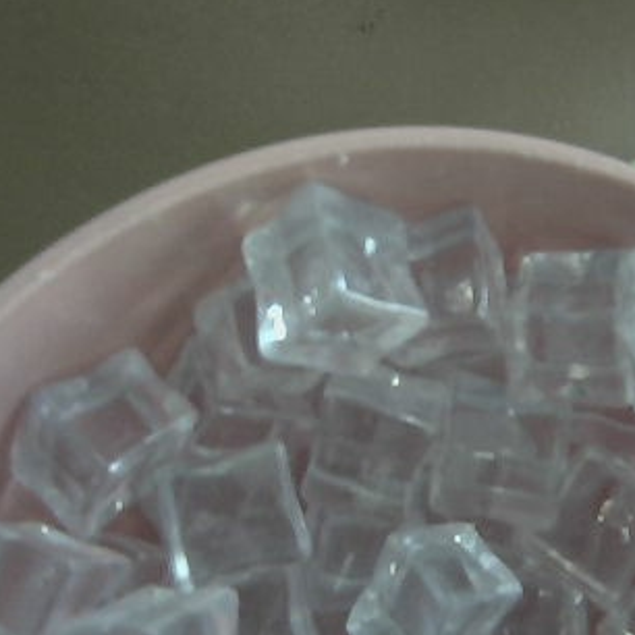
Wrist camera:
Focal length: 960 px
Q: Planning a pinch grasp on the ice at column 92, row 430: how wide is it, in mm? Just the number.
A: 31
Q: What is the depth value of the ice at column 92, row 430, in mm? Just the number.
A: 181
